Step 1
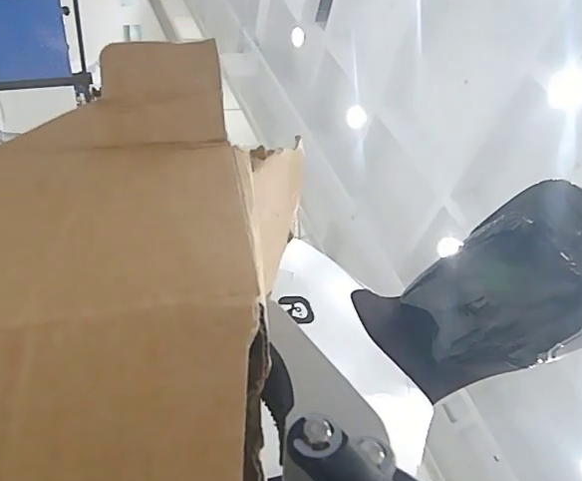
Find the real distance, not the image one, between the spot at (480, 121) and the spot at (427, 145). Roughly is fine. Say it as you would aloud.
Fifty-seven centimetres
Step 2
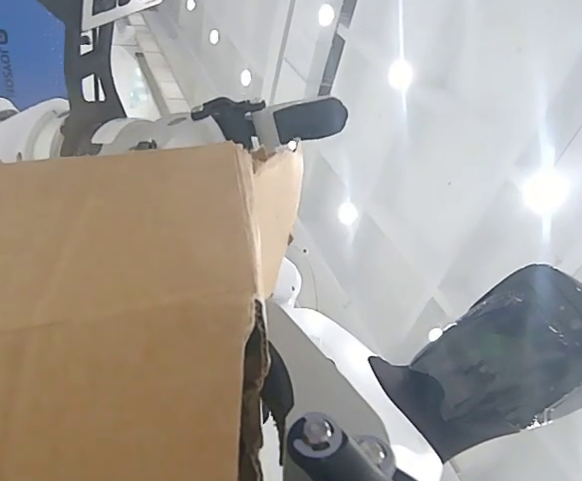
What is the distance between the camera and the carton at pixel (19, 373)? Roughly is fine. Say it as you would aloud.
Seven centimetres
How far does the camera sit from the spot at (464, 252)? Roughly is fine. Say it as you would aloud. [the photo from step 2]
Four hundred ninety-eight centimetres
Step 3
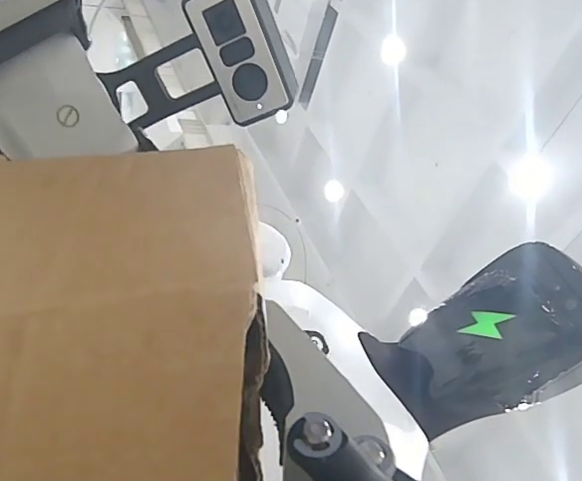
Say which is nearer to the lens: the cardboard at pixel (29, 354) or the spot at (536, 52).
The cardboard at pixel (29, 354)
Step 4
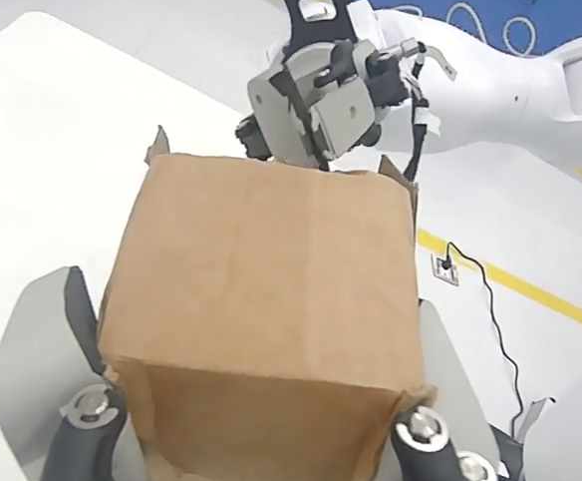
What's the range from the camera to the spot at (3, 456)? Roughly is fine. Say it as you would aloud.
Thirty-one centimetres
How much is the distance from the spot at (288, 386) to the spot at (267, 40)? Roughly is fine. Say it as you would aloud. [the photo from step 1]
Six hundred eighty-three centimetres
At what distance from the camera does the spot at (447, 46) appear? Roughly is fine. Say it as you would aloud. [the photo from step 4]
Thirty-eight centimetres
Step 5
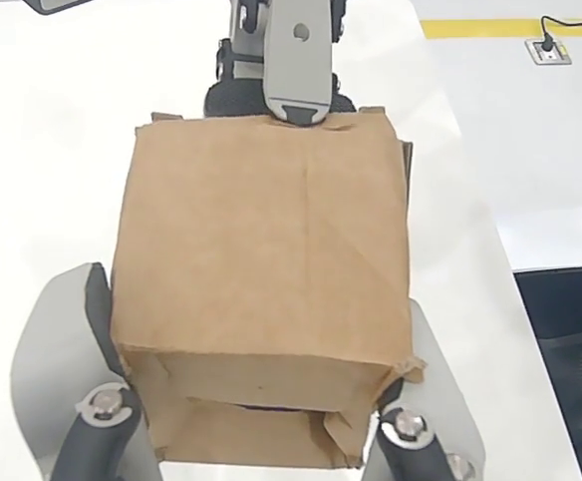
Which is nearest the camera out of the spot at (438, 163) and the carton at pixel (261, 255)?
The carton at pixel (261, 255)
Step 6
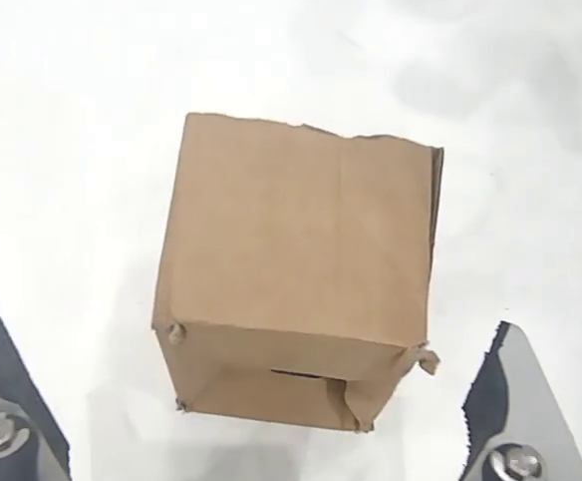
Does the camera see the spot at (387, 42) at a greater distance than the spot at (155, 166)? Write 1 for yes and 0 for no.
1
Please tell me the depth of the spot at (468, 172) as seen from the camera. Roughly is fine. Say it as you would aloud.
Twenty-eight centimetres
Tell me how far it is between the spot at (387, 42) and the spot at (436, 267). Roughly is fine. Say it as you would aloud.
Seventeen centimetres
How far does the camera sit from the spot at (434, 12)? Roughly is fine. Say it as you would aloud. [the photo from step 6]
Thirty-six centimetres
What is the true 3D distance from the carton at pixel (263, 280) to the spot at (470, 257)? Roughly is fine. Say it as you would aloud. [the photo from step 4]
Two hundred twelve centimetres
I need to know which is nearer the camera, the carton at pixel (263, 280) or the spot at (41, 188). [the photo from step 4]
The carton at pixel (263, 280)
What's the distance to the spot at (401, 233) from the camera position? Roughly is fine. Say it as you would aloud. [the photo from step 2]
Five hundred thirty-eight centimetres
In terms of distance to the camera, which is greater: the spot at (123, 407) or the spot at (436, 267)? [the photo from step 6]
The spot at (436, 267)
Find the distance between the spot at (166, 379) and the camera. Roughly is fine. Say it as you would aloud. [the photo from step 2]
Seven centimetres
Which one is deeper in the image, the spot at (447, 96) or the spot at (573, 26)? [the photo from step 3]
The spot at (447, 96)
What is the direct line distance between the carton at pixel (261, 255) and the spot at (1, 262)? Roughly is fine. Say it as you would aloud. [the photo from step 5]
Forty centimetres
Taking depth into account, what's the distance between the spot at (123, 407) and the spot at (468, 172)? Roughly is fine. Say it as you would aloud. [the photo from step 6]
Twenty-two centimetres
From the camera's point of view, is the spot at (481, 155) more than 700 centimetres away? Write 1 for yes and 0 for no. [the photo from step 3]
0
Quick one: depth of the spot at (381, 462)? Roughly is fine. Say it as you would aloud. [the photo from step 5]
Nine centimetres
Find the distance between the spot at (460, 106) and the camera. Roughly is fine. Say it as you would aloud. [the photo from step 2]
Four hundred eighty-three centimetres
